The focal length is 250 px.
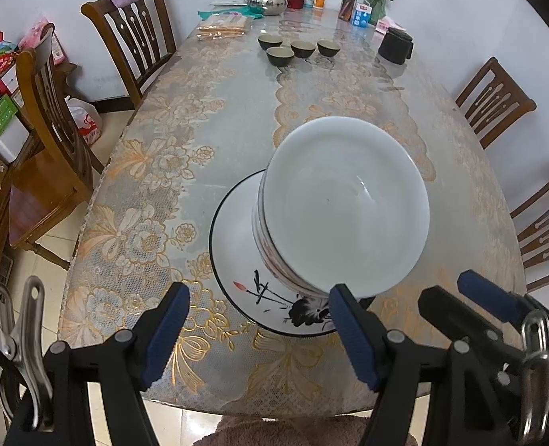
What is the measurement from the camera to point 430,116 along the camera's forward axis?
46.3cm

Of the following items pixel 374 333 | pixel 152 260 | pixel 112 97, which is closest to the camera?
pixel 374 333

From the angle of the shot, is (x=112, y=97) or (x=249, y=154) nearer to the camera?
(x=249, y=154)

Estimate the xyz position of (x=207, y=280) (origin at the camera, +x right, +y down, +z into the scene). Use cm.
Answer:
(-7.3, 6.3, 25.5)

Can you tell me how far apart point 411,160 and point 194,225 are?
240 millimetres

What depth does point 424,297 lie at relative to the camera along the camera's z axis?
109 millimetres

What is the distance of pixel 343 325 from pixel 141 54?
1.164 m

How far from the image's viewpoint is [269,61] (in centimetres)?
45.2

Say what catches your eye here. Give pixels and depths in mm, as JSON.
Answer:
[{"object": "black-rimmed plate", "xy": [239, 269], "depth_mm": 233}, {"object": "black container", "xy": [395, 46], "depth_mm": 525}]

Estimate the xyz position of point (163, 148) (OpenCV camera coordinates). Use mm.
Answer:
(-165, -112, 327)

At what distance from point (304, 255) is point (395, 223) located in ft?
0.269

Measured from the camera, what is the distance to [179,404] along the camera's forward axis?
19.1cm

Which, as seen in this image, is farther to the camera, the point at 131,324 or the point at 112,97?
the point at 112,97

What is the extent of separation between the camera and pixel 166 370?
0.206m

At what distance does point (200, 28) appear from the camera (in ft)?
1.596

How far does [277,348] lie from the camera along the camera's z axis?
232 millimetres

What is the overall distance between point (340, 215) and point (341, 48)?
25.21 inches

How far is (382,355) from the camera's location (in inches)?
2.67
